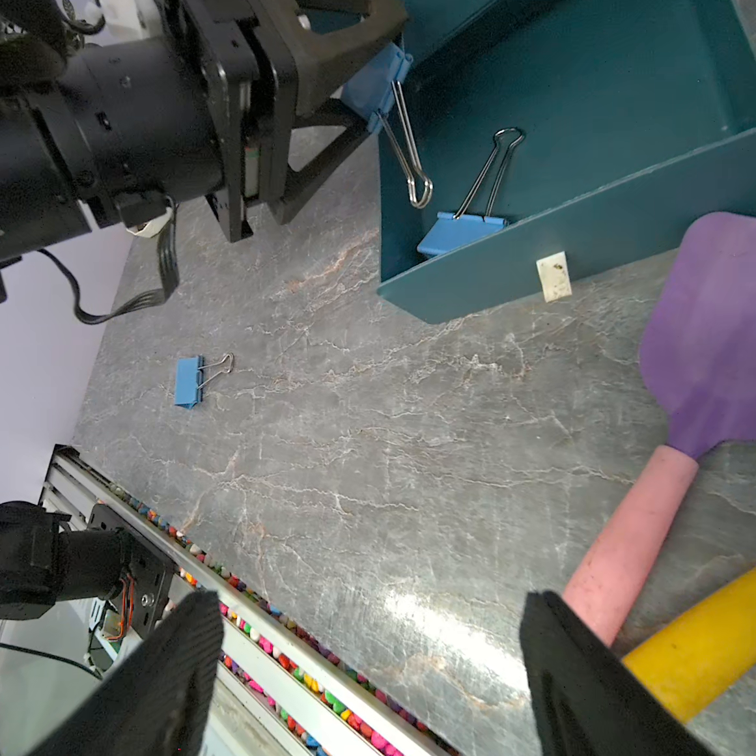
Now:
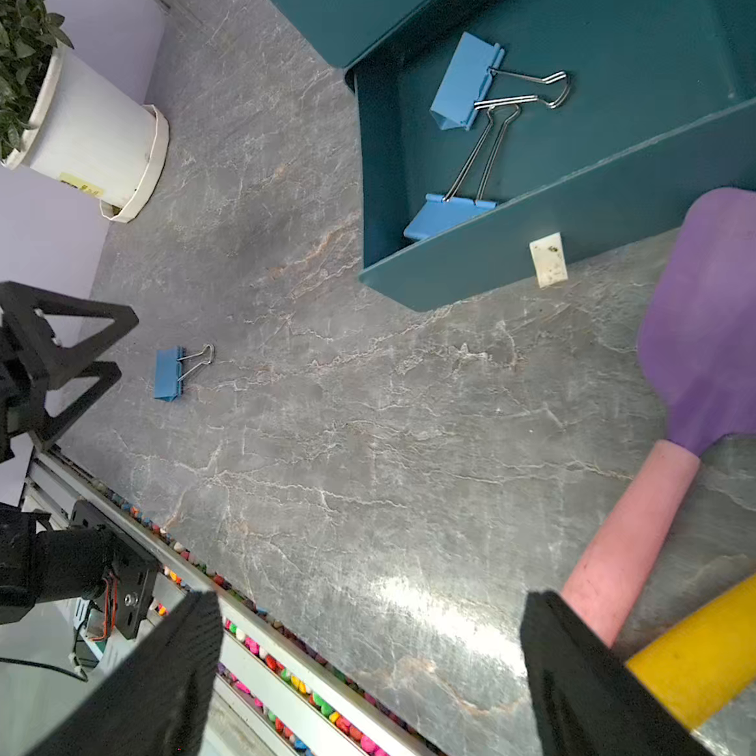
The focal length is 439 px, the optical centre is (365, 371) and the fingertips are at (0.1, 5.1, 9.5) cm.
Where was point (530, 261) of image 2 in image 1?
[537, 277]
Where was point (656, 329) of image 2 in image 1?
[657, 342]
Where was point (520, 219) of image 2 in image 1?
[528, 239]
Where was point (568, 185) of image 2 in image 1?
[572, 208]
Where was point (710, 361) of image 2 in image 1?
[707, 373]
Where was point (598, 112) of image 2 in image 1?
[600, 140]
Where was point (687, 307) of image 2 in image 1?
[685, 322]
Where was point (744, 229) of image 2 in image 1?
[738, 250]
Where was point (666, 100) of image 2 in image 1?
[664, 130]
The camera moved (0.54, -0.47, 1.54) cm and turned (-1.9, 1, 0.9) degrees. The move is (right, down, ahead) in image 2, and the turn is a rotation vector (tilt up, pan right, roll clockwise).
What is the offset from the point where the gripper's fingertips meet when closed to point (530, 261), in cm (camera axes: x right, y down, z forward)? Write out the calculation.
In image 1: (537, 277)
Lens distortion: small
With the camera's turn undone = (537, 277) rotated by (1.9, -1, -0.9) degrees = (528, 260)
Shift in x = 528 - 530 = -2 px, too small to triangulate
Depth by eye ≈ 23.3 cm
Right of the camera ≈ 8.8 cm
Down from the camera ≈ -5.4 cm
From the fingertips = (right, down, depth) - fingertips = (8.8, -5.4, 23.3) - (0.1, 5.1, 9.5) = (8.7, -10.5, 13.8) cm
Is that point where the fingertips would close? no
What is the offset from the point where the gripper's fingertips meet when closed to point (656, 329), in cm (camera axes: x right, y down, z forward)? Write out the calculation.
In image 1: (657, 342)
Lens distortion: small, but non-square pixels can throw off triangulation
Depth by eye ≈ 19.7 cm
Right of the camera ≈ 13.1 cm
Down from the camera ≈ -1.7 cm
From the fingertips = (right, down, depth) - fingertips = (13.1, -1.7, 19.7) - (0.1, 5.1, 9.5) = (13.0, -6.8, 10.2) cm
Is that point where the fingertips would close? no
